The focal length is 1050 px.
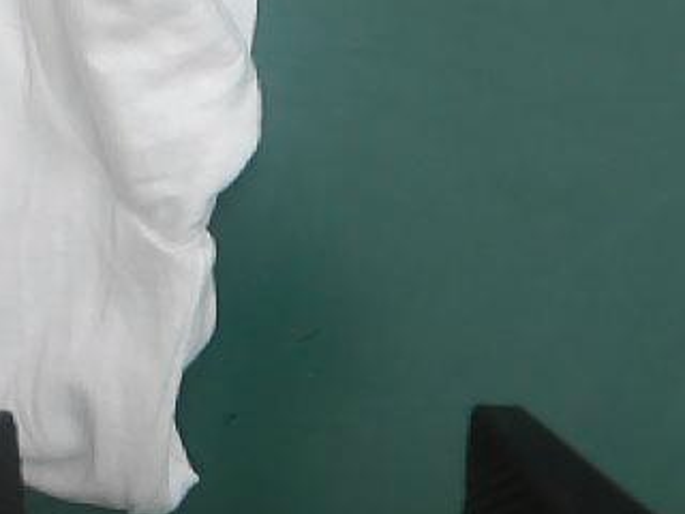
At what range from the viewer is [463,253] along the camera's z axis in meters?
0.304

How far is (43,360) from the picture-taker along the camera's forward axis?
0.281m

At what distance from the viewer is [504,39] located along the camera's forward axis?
0.302 meters

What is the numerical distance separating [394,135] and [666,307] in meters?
0.090

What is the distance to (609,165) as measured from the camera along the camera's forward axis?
30.7 cm

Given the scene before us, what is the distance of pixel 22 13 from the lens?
0.282 m

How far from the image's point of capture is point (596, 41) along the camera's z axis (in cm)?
30.5

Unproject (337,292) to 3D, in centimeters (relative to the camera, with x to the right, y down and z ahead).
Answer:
(-0.2, 1.0, 30.0)

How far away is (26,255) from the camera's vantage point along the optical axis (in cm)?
28.1

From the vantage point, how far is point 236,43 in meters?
0.291

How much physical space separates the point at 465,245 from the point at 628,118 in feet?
0.188

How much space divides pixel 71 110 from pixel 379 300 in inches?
4.00

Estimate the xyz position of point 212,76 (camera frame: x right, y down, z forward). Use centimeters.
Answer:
(-3.6, -5.0, 29.0)

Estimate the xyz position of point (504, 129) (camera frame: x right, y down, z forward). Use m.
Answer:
(0.045, -0.036, 0.303)

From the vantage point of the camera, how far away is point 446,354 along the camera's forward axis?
0.305 meters

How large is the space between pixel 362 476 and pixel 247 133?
10.1 centimetres

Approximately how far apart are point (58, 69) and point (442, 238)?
0.385 feet

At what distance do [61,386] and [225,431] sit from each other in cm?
4.8
